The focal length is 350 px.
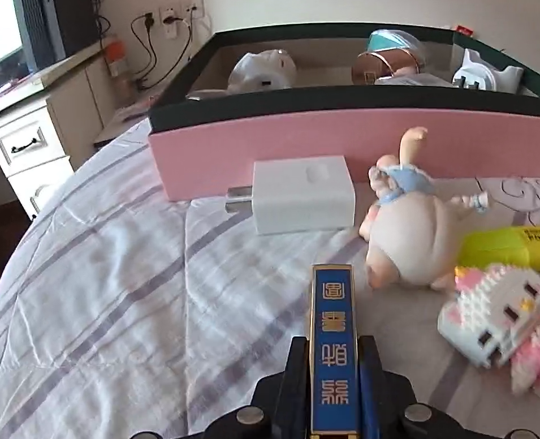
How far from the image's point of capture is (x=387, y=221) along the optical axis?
0.433 feet

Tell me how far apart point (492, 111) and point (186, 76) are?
0.685 feet

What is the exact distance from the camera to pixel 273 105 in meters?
0.174

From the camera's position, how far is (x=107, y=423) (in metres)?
0.104

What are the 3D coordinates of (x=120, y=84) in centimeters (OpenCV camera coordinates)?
(-58.8, -52.3, 118.1)

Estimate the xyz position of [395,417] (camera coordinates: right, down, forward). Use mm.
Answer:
(29, 48, 70)

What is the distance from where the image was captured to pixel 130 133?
298 millimetres

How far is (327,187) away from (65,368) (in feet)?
0.485

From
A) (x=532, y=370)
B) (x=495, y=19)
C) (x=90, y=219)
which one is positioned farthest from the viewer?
(x=495, y=19)

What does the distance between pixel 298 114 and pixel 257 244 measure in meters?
0.069

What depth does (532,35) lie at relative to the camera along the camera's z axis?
3.622 feet

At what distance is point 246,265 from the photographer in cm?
15.8

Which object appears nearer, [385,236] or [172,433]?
[172,433]

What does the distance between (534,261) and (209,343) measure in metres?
0.149

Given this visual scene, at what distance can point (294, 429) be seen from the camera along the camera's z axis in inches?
2.80

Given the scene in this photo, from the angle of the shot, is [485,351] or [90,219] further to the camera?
[90,219]

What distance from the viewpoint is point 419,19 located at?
1.148 m

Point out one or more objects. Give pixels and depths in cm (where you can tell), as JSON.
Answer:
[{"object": "white charger", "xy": [303, 194], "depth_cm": 16.4}, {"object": "desk", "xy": [26, 135]}, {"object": "pink box", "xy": [366, 146], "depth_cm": 18.5}, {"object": "pig figurine", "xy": [411, 237], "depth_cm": 12.5}]
